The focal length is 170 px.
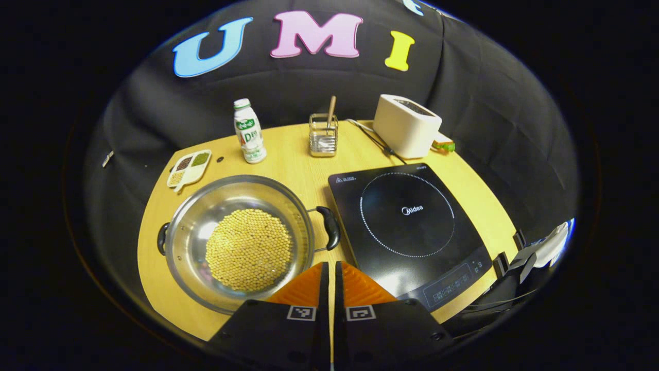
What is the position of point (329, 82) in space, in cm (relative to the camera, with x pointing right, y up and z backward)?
(0.0, 50.4, -55.8)

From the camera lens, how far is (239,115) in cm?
31.5

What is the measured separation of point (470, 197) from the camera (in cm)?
34.0

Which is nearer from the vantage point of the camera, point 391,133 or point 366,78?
point 391,133

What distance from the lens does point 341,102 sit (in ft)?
2.134

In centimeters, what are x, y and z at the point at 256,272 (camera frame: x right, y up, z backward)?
(-12.5, -16.3, -22.8)

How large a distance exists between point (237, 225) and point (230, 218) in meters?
0.026

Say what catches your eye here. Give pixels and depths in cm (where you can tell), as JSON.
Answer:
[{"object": "black induction cooktop", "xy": [412, 226], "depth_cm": 24.1}, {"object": "steel pot", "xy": [185, 226]}, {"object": "spoon", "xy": [331, 110], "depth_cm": 43.1}, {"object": "small snack tray", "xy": [189, 167], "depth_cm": 38.2}, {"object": "sandwich", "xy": [444, 147], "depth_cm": 45.2}, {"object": "white bottle", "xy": [249, 133], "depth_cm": 35.7}]

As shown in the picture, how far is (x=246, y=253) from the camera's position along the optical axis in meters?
0.254

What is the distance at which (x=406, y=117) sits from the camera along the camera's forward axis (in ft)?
1.204

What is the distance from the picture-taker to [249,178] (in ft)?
0.960

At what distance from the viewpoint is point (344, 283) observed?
9.9cm

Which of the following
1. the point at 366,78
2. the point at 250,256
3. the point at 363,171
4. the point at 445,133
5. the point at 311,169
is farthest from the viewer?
the point at 445,133

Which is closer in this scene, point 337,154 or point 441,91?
point 337,154

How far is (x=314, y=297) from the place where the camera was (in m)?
0.081

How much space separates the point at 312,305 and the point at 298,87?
73.0cm

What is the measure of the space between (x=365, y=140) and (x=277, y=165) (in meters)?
0.306

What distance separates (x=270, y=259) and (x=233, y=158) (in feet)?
1.235
